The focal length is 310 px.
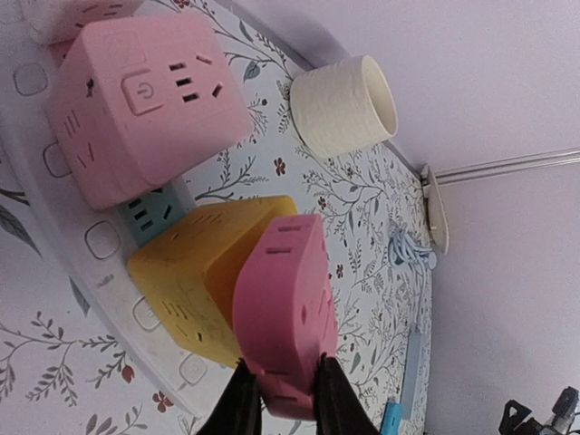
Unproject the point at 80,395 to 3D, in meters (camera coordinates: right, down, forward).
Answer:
(-0.111, 0.097, 0.120)

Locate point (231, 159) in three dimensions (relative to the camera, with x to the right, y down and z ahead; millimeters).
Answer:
(-43, -42, 235)

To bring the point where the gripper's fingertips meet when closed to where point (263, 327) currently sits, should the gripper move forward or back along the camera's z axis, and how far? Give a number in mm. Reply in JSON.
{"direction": "back", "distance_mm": 23}

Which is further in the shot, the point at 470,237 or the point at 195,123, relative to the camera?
the point at 470,237

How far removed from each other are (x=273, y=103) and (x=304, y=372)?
260mm

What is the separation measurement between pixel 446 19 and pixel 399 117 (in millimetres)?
229

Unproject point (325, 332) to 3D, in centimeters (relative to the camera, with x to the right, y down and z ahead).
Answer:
(1.3, 3.9, 9.6)

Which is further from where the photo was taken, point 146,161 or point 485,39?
point 485,39

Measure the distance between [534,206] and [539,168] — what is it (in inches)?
4.15

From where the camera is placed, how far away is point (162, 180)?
8.9 cm

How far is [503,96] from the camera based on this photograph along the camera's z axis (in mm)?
400

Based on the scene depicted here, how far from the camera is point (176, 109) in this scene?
93 millimetres

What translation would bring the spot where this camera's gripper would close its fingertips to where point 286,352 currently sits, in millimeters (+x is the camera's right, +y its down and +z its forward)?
(0, -18, -24)

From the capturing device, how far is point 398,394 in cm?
47.1

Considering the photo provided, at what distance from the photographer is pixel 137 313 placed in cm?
15.6

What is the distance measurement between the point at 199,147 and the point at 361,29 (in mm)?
305

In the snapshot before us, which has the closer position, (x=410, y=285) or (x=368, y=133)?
(x=368, y=133)

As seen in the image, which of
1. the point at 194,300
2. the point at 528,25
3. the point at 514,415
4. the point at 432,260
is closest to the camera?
the point at 194,300

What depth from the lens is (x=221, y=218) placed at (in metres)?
0.130

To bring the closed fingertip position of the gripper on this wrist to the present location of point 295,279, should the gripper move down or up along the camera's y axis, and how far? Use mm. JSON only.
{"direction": "up", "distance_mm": 36}

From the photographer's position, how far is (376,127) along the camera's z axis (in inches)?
10.82

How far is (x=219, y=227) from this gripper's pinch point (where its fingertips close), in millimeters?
61

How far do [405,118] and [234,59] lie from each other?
358mm

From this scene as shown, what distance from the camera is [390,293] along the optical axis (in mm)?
468

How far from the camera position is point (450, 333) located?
0.690m

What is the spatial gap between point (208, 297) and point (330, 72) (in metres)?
0.256

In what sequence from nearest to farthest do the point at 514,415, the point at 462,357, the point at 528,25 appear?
the point at 528,25
the point at 514,415
the point at 462,357
